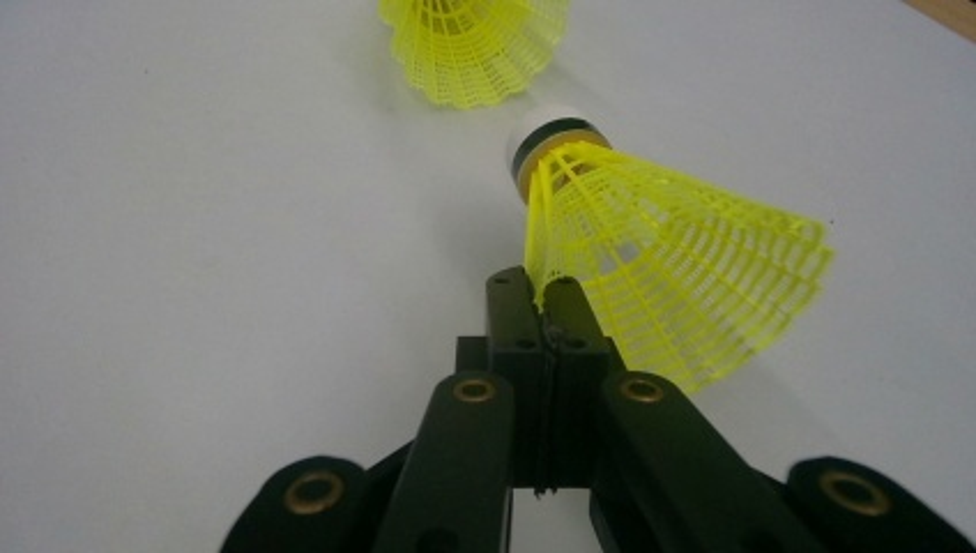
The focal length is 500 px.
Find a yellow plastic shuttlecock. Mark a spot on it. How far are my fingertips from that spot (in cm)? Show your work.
Where the fingertips would meet: at (526, 305), depth ≈ 11.2 cm
Yellow plastic shuttlecock: at (473, 47), depth ≈ 20.5 cm
Ahead = object depth − fingertip depth = 20.5 − 11.2 = 9.3 cm
Right of the fingertips ≈ -1.5 cm
Down from the fingertips ≈ -10.1 cm
Distance = √(ahead² + right² + down²) = √(9.3² + (-1.5)² + (-10.1)²) = 13.8 cm
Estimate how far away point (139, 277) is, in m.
0.146
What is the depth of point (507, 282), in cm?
10.7
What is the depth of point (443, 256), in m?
0.158
